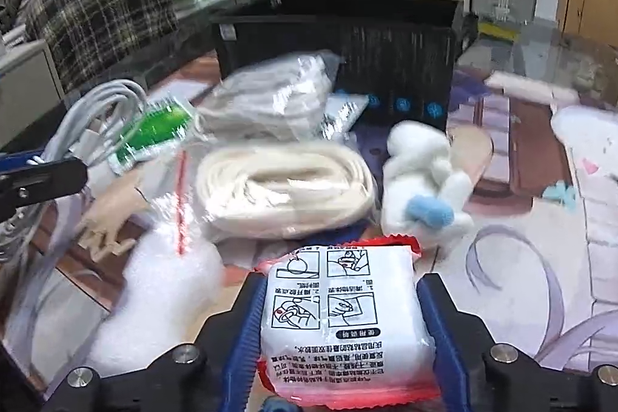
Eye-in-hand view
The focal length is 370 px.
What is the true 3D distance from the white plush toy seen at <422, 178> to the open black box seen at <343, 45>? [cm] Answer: It's about 11.1 cm.
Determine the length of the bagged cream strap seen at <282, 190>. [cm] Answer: close to 8.4 cm
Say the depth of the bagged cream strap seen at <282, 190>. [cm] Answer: The depth is 16.7 cm.
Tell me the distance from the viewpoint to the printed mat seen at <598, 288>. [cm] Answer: 14.6 cm.
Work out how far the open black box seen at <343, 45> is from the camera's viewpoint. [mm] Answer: It's 229 mm away.
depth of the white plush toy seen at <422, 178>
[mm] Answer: Roughly 173 mm.
